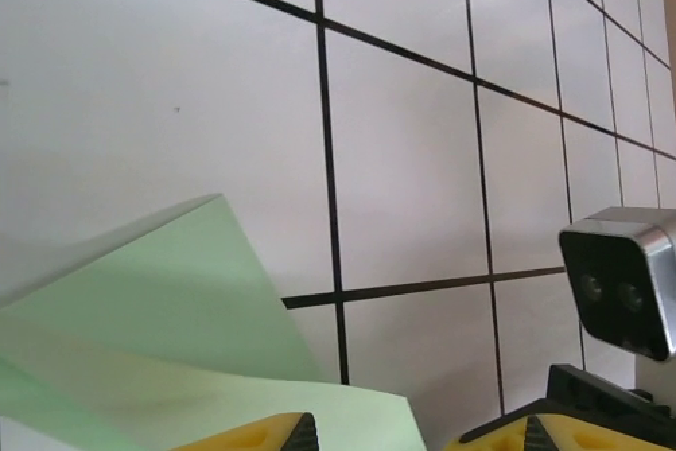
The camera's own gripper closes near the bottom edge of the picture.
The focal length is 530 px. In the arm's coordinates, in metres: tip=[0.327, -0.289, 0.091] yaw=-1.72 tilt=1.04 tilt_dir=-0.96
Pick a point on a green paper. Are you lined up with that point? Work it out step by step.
Green paper: pixel (183, 295)
Spot straight below the gripper: (195, 404)
Offset right in the image ≈ -0.004 m
Offset up in the image ≈ 0.029 m
Image right, in the arm's axes = (cos(yaw), sin(yaw)) = (cos(-1.72), sin(-1.72)) = (-0.149, -0.989)
Image up, in the arm's axes = (-sin(yaw), cos(yaw)) = (0.989, -0.149)
Move = offset right * image right + offset up * image up = -0.004 * (-0.149, -0.989) + 0.029 * (0.989, -0.149) = (0.029, 0.000) m
Goal = tip + move = (0.327, -0.289) + (0.029, 0.000) = (0.356, -0.289) m
Length of the move = sqrt(0.029^2 + 0.000^2) = 0.029 m
Lined up (within 0.02 m)? 0.029 >= 0.02, so no
